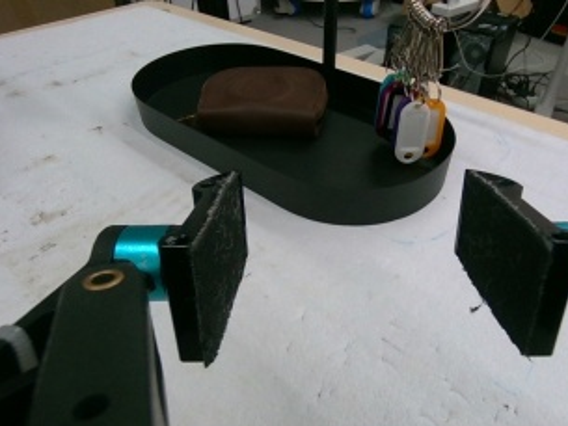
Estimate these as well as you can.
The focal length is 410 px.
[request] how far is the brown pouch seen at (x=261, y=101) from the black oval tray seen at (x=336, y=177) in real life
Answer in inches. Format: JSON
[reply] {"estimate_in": 3.7}
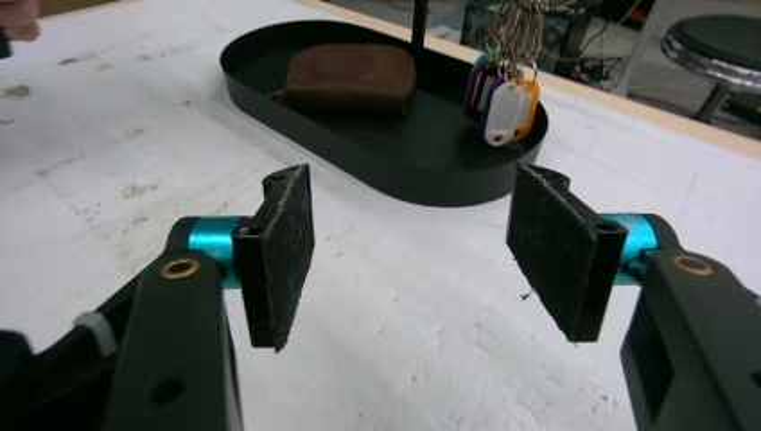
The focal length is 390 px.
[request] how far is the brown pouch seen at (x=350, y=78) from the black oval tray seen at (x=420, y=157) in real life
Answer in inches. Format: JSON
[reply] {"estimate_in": 3.7}
